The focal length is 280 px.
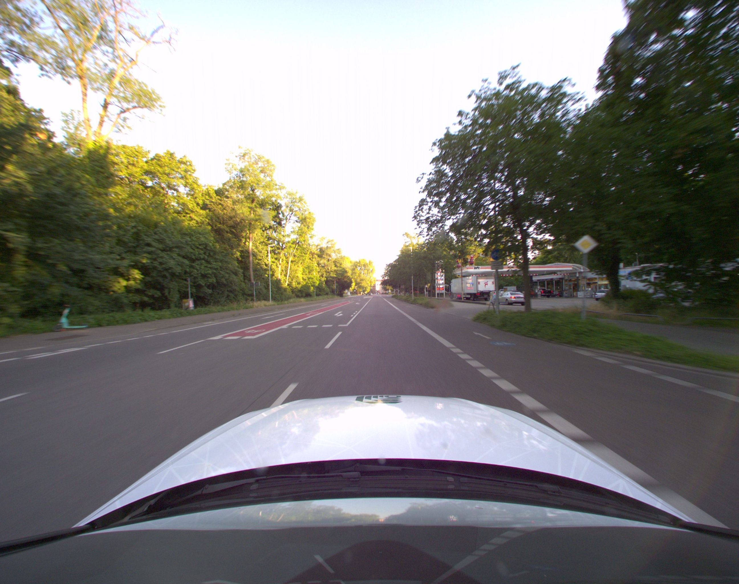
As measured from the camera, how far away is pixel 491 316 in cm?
1346

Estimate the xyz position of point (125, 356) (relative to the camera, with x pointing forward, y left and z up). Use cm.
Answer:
(742, 668, -176)

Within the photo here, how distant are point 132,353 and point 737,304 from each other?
941 inches

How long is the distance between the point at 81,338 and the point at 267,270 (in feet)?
119

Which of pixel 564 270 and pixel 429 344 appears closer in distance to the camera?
pixel 429 344

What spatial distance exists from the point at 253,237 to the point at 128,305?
2042 centimetres

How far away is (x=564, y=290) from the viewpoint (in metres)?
47.8

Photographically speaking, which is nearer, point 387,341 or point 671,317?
point 387,341

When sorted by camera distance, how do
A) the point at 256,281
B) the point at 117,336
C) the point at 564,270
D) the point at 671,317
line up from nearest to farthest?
the point at 671,317
the point at 117,336
the point at 256,281
the point at 564,270

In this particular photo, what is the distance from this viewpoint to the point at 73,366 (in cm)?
648

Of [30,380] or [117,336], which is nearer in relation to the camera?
[30,380]

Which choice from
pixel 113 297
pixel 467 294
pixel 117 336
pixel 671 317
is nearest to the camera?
pixel 671 317

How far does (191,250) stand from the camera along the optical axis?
23.3 m

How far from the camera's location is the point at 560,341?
26.0 feet

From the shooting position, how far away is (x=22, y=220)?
11.3 metres

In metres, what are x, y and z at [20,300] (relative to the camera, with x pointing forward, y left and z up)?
(11.87, 15.21, -0.41)

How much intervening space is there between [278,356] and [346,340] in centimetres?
257

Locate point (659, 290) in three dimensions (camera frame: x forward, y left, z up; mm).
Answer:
(15744, -16206, -23)

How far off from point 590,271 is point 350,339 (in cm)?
1854

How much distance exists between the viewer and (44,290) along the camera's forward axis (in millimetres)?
13594

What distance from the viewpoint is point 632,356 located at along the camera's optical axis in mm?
6270

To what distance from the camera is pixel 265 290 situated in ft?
127

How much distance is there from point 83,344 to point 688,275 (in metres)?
26.4
